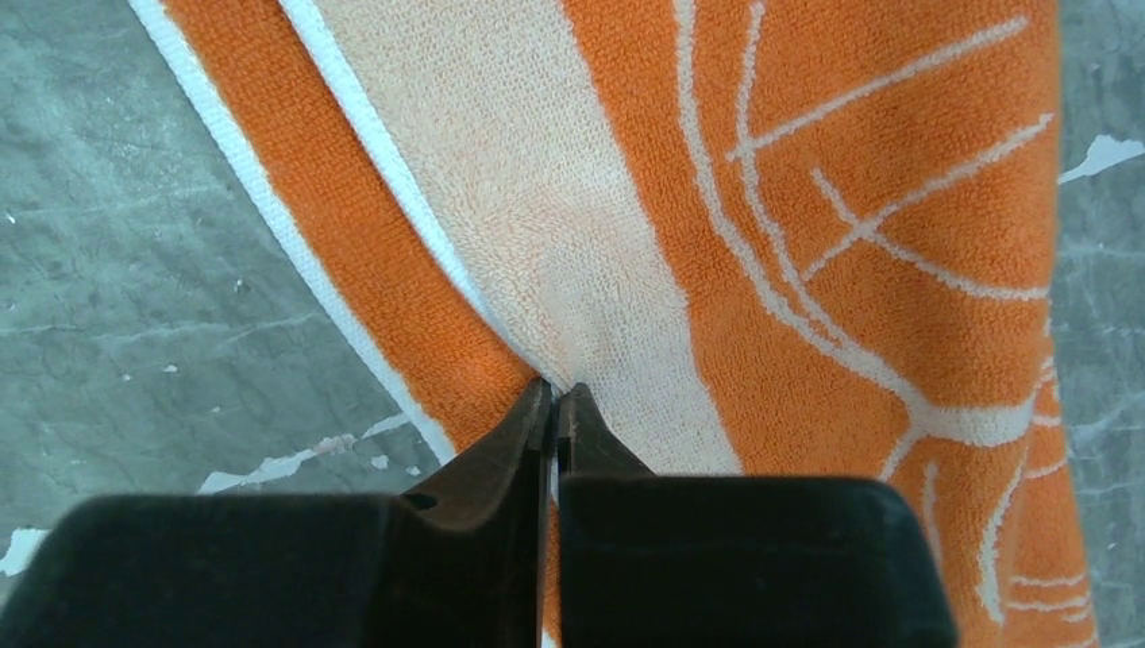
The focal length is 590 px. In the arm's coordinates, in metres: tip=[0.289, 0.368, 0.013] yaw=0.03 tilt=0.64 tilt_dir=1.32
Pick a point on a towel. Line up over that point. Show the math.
Towel: pixel (689, 203)
Where the gripper would land: (560, 394)
Offset right in the picture ≈ 0.029 m
Offset up in the picture ≈ 0.048 m
Picture right, in the arm's axes = (cos(yaw), sin(yaw)) = (cos(0.03), sin(0.03)) = (1.000, 0.030)
Picture up, in the arm's axes = (-sin(yaw), cos(yaw)) = (-0.030, 1.000)
Move = offset right * picture right + offset up * picture up = 0.029 * (1.000, 0.030) + 0.048 * (-0.030, 1.000) = (0.028, 0.049) m
Goal = tip + move = (0.289, 0.368) + (0.028, 0.049) = (0.317, 0.417) m
Distance to move = sqrt(0.028^2 + 0.049^2) = 0.056 m
Already lined up (within 0.02 m)? 0.056 >= 0.02, so no
